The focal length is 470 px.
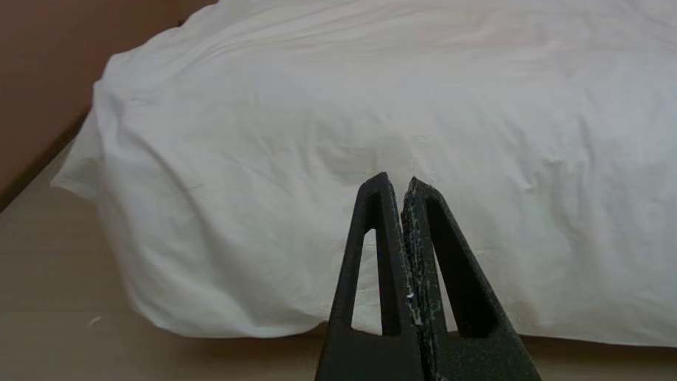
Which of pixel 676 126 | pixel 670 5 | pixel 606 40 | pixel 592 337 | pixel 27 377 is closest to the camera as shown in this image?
pixel 676 126

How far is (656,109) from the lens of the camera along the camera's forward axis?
2.335 feet

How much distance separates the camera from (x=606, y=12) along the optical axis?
107.9 cm

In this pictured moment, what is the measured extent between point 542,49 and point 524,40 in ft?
0.174

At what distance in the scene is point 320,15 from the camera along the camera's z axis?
3.261ft

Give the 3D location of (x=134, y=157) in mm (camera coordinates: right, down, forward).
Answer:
(-289, -47, 702)

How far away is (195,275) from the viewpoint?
29.01 inches

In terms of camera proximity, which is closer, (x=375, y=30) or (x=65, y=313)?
(x=375, y=30)

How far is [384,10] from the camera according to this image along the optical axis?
1038mm

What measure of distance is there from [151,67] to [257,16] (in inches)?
10.53

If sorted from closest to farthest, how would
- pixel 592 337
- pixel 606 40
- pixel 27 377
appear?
pixel 592 337, pixel 606 40, pixel 27 377

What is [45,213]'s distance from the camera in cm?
145.4

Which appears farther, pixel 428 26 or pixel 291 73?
pixel 428 26

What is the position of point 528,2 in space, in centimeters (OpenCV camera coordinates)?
(45.1, -44.6, 112.7)

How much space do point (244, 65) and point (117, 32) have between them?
1660 mm

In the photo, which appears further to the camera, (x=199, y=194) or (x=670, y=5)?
(x=670, y=5)

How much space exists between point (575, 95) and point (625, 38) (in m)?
0.301

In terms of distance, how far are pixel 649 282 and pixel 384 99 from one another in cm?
50.9

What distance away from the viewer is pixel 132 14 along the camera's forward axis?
7.438ft

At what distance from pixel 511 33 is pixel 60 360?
1.152 m

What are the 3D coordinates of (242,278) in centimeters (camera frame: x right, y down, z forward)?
(-14.3, 13.3, 72.4)

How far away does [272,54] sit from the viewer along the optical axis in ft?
2.626

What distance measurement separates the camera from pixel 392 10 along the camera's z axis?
1.039 meters
